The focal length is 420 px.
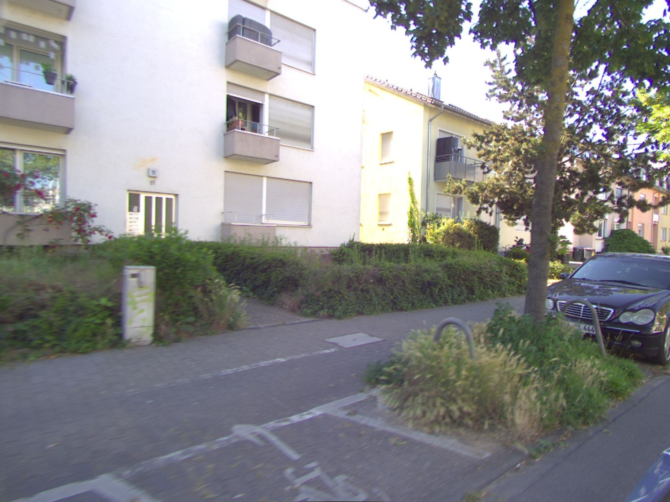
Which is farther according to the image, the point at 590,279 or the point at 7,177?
the point at 7,177

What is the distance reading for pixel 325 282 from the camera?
7681mm

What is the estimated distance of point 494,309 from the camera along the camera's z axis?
28.6ft

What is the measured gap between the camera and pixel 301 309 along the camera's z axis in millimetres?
7565

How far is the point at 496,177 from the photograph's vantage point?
1610cm

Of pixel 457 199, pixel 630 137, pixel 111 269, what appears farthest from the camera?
pixel 457 199

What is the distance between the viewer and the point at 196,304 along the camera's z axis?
6020 mm

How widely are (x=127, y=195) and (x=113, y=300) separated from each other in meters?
7.63

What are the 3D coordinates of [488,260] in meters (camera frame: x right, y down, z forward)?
(4.01, 0.24, 10.75)

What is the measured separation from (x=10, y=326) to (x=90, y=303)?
2.59 ft

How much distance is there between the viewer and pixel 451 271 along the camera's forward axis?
32.0 feet

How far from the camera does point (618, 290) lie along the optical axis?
5.82 metres

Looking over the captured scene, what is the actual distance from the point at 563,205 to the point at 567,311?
12.9 metres

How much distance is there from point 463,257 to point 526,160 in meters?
12.0

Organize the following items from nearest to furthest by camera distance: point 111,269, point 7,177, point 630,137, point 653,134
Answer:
1. point 111,269
2. point 7,177
3. point 653,134
4. point 630,137

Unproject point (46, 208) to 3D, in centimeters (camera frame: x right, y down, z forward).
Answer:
(-664, -96, 970)

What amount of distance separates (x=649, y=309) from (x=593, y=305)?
67 cm

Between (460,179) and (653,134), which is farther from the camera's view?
(460,179)

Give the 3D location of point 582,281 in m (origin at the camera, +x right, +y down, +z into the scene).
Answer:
(3.88, 0.46, 6.44)

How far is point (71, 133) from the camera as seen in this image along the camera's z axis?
432 inches

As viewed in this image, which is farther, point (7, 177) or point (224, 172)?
point (224, 172)

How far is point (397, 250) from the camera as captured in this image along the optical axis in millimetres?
14834

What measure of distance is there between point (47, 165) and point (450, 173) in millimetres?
15862
